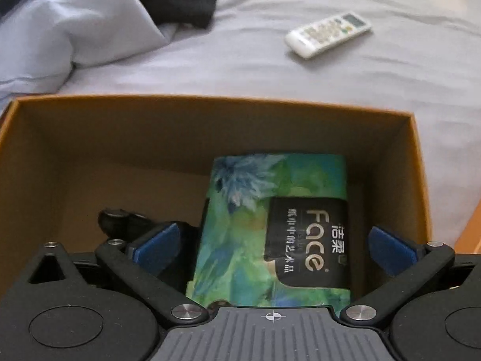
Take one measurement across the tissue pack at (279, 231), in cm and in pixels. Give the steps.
Physical size: about 8.8 cm
Opposite edges: (202, 228), (347, 234)
Size in pixels = sqrt((347 - 202)^2 + (234 - 228)^2) = 145 px
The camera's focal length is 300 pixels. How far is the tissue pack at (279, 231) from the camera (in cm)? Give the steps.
Depth = focal length * physical size / size in pixels = 300 * 8.8 / 145 = 18.2 cm
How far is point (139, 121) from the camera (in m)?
0.18
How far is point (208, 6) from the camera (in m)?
0.37
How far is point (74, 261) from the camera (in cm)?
7.2
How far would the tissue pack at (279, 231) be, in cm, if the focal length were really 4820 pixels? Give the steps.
Depth = focal length * physical size / size in pixels = 4820 * 8.8 / 145 = 292.5 cm
